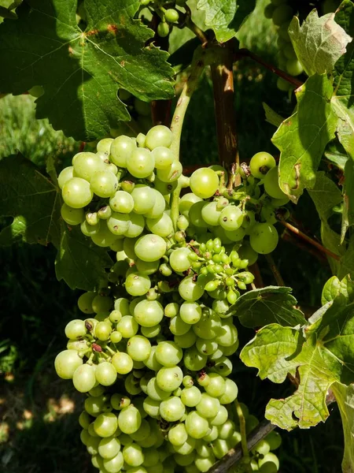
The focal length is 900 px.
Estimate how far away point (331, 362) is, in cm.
48.4
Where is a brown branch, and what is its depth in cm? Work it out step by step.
Location: (225, 109)
Opposite edges: (220, 46), (231, 184)
Size in pixels = sqrt((231 - 220)^2 + (184 - 46)^2) = 138 px
Real size: about 8.4 cm
Depth = focal length * real size / size in pixels = 900 * 8.4 / 138 = 54.8 cm
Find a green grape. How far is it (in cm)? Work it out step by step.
Location: (263, 238)
Opposite edges: (263, 223), (263, 254)
Size in pixels = 254 - 223 = 31 px
Real size: about 1.6 cm
Depth = focal length * real size / size in pixels = 900 * 1.6 / 31 = 46.5 cm
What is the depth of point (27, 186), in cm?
55.4
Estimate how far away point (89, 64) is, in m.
0.53
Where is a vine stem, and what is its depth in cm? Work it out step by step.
Location: (179, 121)
Opposite edges: (175, 229), (198, 48)
Size in pixels = sqrt((198 - 175)^2 + (229 - 48)^2) = 182 px
Real size: about 10.3 cm
Depth = focal length * real size / size in pixels = 900 * 10.3 / 182 = 50.9 cm
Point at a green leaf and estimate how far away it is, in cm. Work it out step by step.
Location: (305, 135)
Opposite edges: (289, 195), (324, 74)
Size in pixels = sqrt((324 - 289)^2 + (195 - 74)^2) = 126 px
Real size: about 6.4 cm
Depth = focal length * real size / size in pixels = 900 * 6.4 / 126 = 45.7 cm
